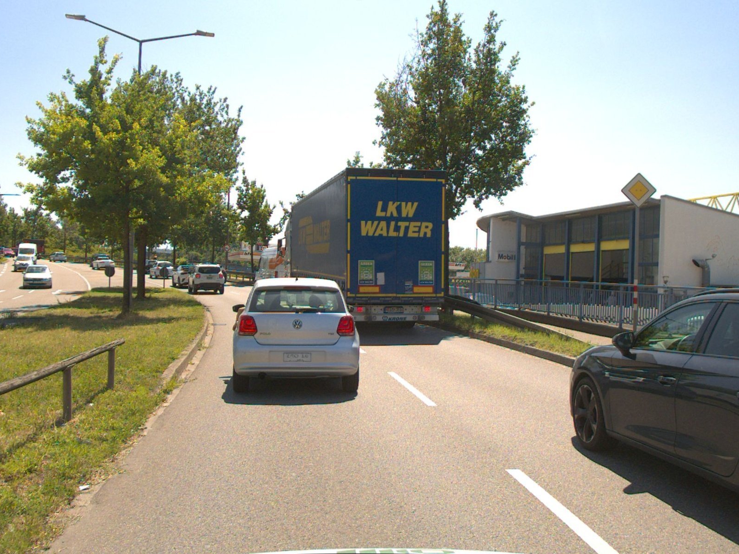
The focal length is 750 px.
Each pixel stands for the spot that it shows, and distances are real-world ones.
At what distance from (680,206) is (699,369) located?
3476 cm

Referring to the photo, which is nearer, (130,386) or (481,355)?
(130,386)

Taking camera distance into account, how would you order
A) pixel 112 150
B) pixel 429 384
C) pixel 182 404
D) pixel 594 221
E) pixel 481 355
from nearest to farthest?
pixel 182 404 < pixel 429 384 < pixel 481 355 < pixel 112 150 < pixel 594 221

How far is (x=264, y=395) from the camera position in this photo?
371 inches

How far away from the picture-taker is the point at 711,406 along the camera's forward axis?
16.0 ft

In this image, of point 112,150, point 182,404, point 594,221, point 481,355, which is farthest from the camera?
point 594,221

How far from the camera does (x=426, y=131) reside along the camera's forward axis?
81.3 feet

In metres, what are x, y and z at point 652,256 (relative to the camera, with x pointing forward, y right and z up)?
(37.82, 14.25, 0.97)

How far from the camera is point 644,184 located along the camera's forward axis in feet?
41.7

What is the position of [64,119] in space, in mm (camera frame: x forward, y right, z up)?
(21369, -8820, 4345)

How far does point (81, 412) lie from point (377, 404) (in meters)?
3.32

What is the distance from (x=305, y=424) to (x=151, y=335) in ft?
29.9

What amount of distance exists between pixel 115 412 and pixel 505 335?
10708 mm

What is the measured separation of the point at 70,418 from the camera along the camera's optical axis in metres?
6.82

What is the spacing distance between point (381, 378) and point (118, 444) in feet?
17.8

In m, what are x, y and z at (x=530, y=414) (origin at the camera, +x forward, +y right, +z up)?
(8.44, 1.82, -1.48)

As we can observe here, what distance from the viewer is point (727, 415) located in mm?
4801

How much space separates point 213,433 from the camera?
7178 millimetres

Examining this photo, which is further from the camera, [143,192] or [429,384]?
[143,192]

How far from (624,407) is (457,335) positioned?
12.5 metres

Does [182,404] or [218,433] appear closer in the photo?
[218,433]

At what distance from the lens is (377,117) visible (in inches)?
1031

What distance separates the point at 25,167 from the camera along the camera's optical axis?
21.0 metres
